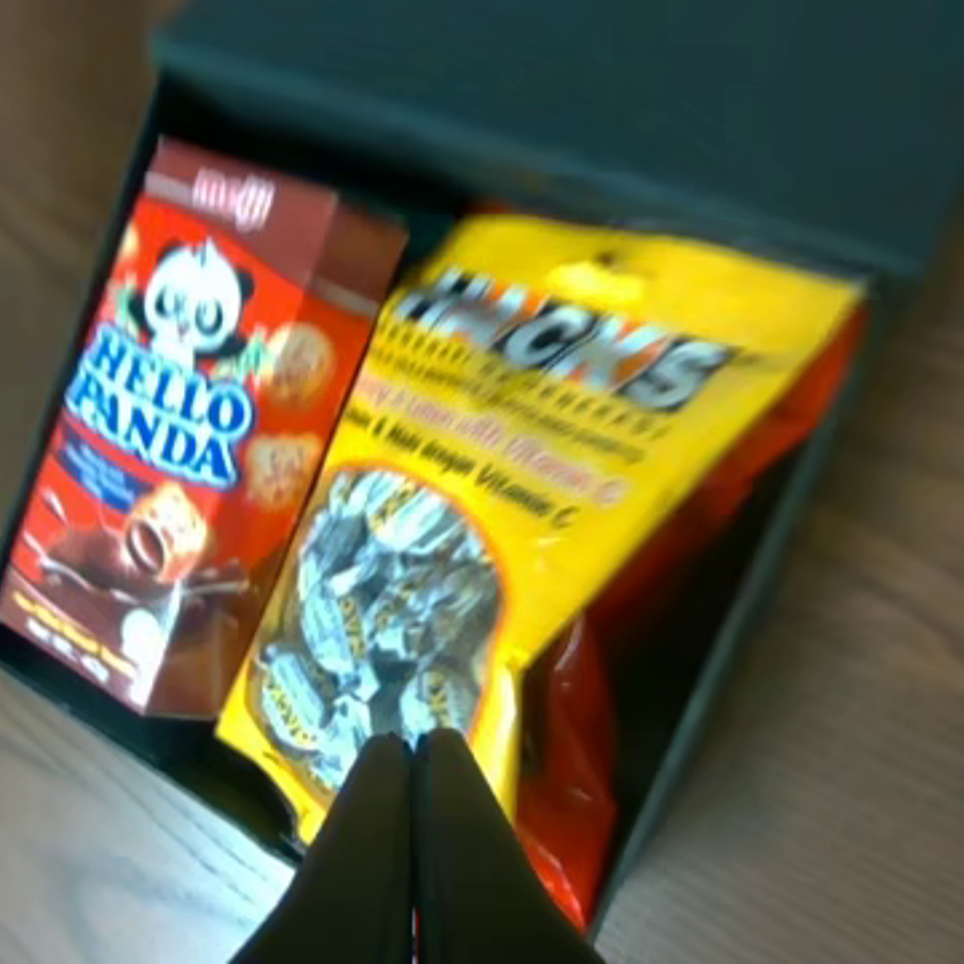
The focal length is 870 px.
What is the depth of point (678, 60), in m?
0.199
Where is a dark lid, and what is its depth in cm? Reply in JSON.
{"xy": [764, 119], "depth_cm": 18.7}
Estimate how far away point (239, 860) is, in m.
0.315
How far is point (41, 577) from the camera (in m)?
0.239
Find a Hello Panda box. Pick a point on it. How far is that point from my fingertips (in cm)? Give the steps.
Where the fingertips would meet: pixel (399, 797), depth ≈ 9.5 cm
Hello Panda box: pixel (253, 266), depth ≈ 21.8 cm
Ahead = object depth - fingertip depth = 21.8 - 9.5 = 12.3 cm
Right of the fingertips ≈ -3.7 cm
Down from the fingertips ≈ -8.8 cm
Total distance = sqrt(ahead^2 + right^2 + down^2) = sqrt(12.3^2 + (-3.7)^2 + (-8.8)^2) = 15.6 cm
